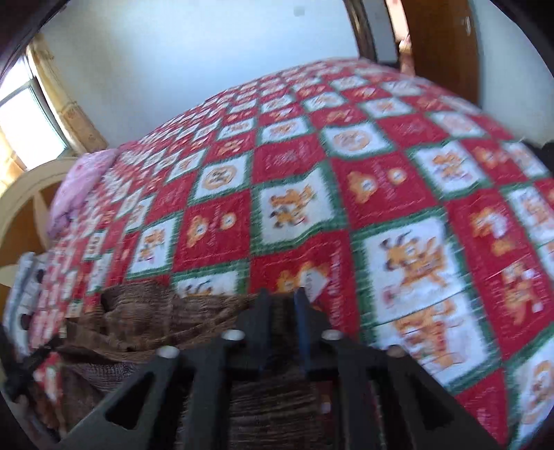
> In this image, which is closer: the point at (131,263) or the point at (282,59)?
the point at (131,263)
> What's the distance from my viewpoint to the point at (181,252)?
approximately 220 mm
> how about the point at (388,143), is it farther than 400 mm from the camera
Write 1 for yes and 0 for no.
0
